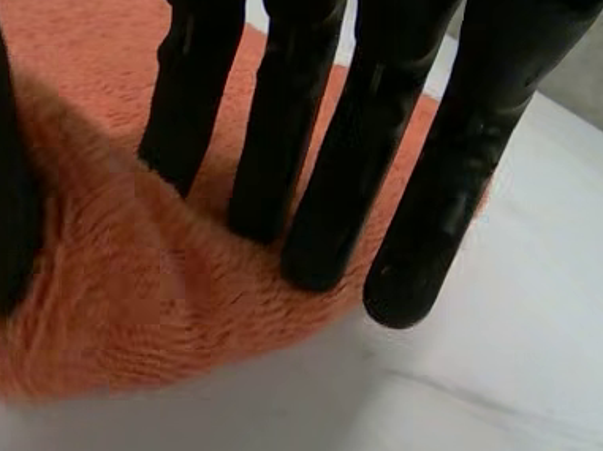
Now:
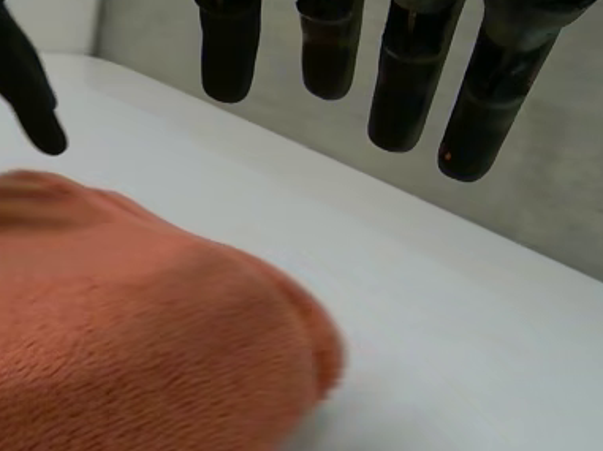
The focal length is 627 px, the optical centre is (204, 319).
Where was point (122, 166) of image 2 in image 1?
out of view
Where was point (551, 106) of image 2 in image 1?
out of view
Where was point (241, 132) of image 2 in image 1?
out of view
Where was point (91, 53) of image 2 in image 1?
out of view
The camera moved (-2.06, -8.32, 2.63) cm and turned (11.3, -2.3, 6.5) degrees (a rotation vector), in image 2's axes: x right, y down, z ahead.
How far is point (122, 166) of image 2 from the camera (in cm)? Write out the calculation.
In image 1: out of view, so can't triangulate
Estimated depth ≈ 46.5 cm
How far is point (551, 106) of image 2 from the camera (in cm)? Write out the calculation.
In image 1: out of view, so can't triangulate
Estimated depth ≈ 55.0 cm
